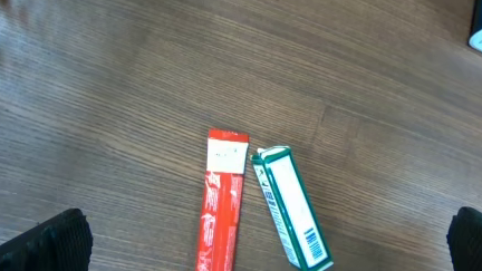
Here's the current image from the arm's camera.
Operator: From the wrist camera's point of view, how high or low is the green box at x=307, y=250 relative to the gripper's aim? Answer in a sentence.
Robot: The end-effector-frame vertical offset from the gripper line to the green box comes out to 5.7 inches down.
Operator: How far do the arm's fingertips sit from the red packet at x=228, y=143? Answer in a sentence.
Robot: Distance from the claw tips to the red packet is estimated at 7.8 inches.
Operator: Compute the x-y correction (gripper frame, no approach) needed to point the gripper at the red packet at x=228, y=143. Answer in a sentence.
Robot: Aligning the claw with the red packet at x=228, y=143 in the gripper frame takes 1.4 inches left and 3.4 inches down.
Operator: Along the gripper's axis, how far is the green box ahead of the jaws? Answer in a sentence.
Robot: The forward distance from the fingertips along the gripper's pointing direction to the green box is 4.7 inches.
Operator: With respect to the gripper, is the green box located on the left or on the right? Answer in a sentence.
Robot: Relative to my fingers, the green box is on my right.
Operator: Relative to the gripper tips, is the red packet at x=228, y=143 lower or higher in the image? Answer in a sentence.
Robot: The red packet at x=228, y=143 is higher in the image.
